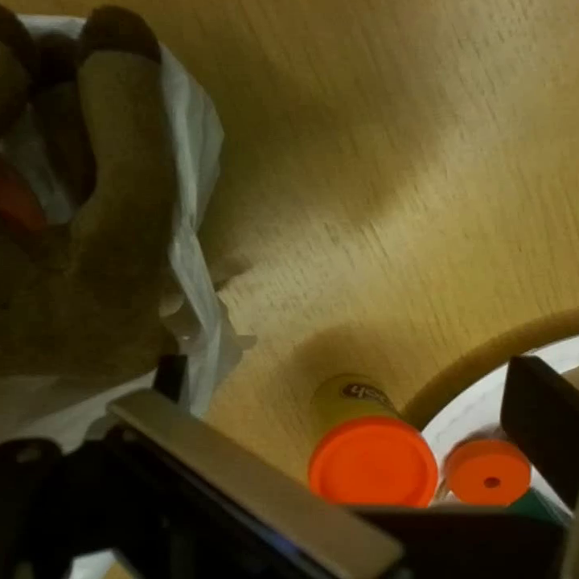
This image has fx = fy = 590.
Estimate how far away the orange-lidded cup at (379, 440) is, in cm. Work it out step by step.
True span ≈ 4.2 cm
Edge pixels: (318, 438), (425, 442)
Span in pixels = √((425 - 318)² + (442 - 438)²) = 107 px
Distance from the camera = focal length × true span / span in pixels = 590 × 4.2 / 107 = 23.2 cm
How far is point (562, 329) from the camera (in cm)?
27.0
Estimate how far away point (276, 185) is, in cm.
24.8
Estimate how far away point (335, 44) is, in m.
0.23
